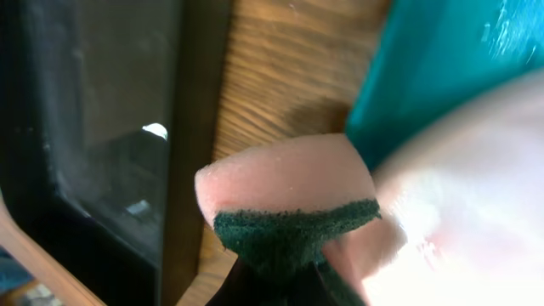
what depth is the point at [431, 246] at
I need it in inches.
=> Around 4 inches.
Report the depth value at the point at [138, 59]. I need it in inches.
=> The depth is 6 inches.
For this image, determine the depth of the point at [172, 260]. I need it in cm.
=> The point at [172, 260] sits about 16 centimetres away.
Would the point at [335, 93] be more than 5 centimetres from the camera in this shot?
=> Yes.
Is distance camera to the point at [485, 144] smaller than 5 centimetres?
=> No.
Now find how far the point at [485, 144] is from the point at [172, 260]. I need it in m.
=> Somewhere around 0.16 metres.
